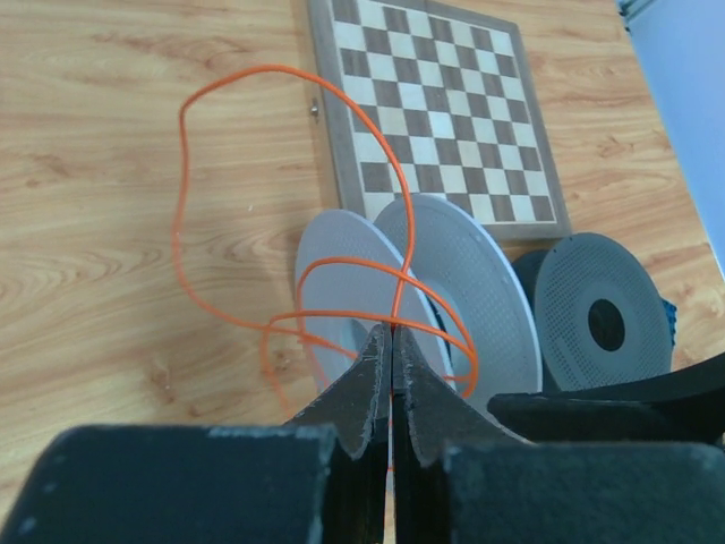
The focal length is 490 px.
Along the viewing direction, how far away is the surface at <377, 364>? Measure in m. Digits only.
0.107
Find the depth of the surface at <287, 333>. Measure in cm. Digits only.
41.6
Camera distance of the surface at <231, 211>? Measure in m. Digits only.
0.425
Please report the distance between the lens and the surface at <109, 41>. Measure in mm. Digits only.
420
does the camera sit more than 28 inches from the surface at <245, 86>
No
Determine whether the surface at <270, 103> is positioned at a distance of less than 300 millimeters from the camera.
No
